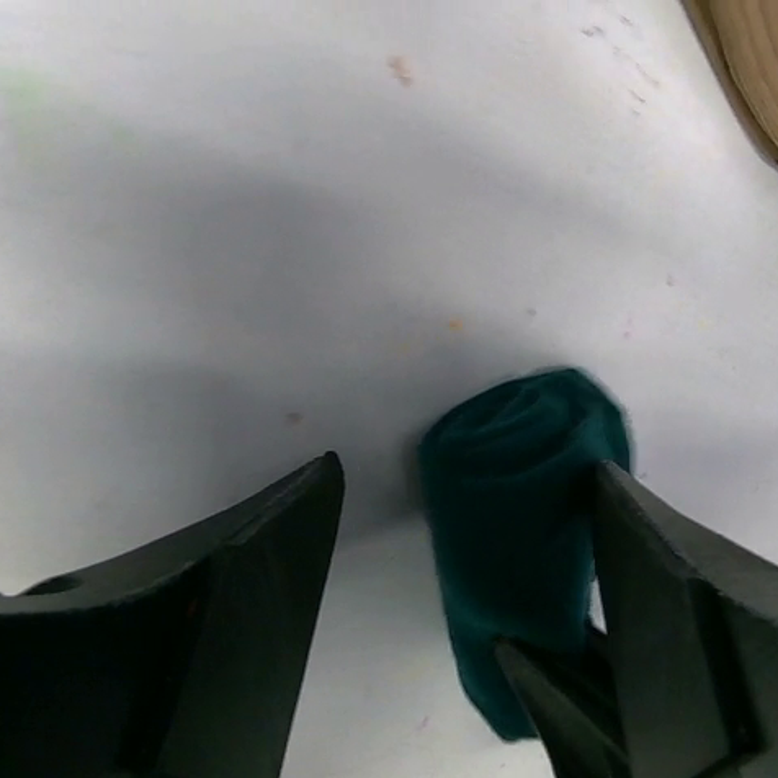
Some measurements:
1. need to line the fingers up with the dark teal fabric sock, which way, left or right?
right
